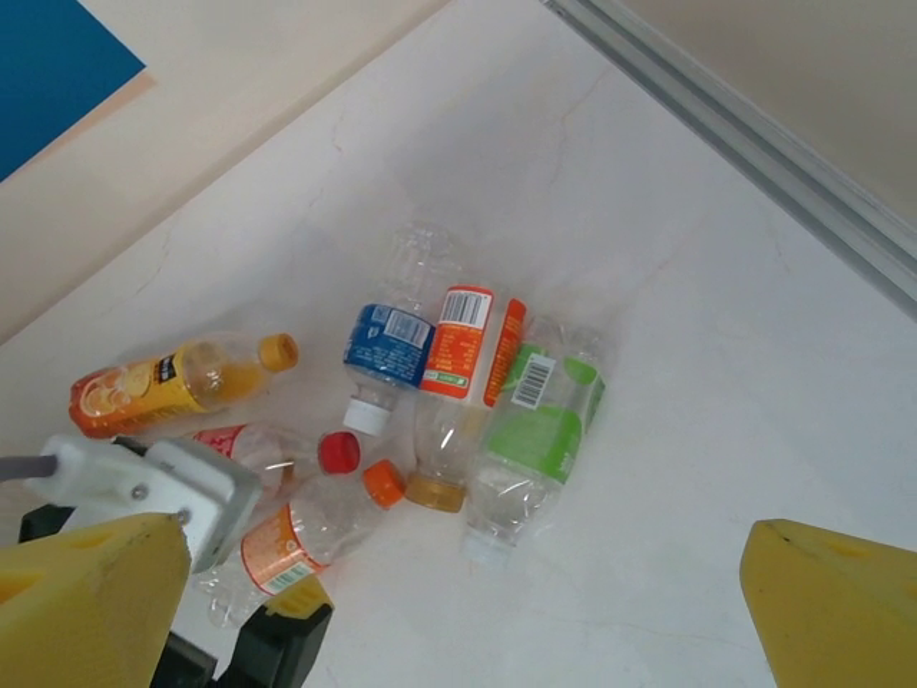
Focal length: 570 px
<question>Of the white cap located at x=364, y=416 and the juice bottle located at x=215, y=371, which is farther away from the fingertips on the gripper?
(A) the white cap (B) the juice bottle</question>
<answer>B</answer>
<question>With respect to the blue-labelled bottle located at x=387, y=351, what is the relative position of the white cap located at x=364, y=416 along the camera's left/right, up/down and forward/back axes?
(A) 1.7 cm left, 4.5 cm down and 0.6 cm forward (B) 1.7 cm left, 4.5 cm up and 0.6 cm forward</question>
<answer>A</answer>
